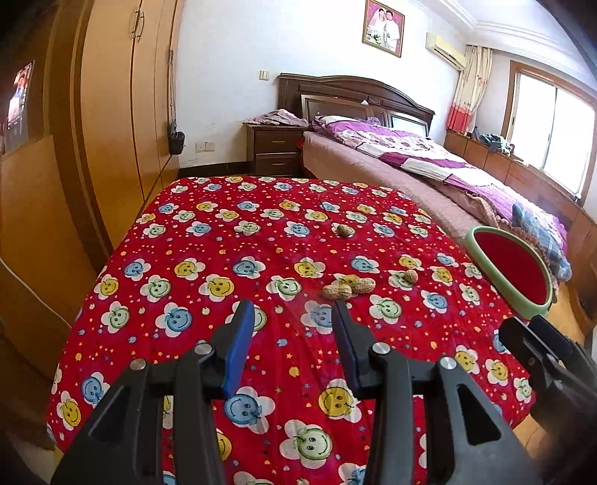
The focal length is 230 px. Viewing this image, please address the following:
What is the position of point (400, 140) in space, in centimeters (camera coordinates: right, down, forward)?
(93.4, -95.3, 175.0)

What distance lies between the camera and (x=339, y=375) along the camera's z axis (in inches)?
6.47

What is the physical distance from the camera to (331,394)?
0.150m

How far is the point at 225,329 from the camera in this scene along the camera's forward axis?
8.8cm

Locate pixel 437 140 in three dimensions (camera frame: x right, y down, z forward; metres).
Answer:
(2.058, -1.542, 2.604)

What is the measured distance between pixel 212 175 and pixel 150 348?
2003mm

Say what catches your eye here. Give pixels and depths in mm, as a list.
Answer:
- single shell (411, 276): 258 mm
- red smiley-flower tablecloth (224, 243): 295 mm

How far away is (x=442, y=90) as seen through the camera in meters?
2.119

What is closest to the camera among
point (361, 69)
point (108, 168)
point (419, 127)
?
point (108, 168)

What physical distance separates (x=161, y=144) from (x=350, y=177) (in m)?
1.119

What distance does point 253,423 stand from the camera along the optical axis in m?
0.127

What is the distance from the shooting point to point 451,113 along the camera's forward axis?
2.346 m

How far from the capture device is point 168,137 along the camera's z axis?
4.116 ft

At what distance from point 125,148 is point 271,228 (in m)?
0.660

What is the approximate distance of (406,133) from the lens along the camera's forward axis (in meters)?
1.946

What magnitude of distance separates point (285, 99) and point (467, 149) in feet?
8.410

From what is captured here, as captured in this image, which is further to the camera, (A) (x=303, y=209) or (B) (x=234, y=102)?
(B) (x=234, y=102)
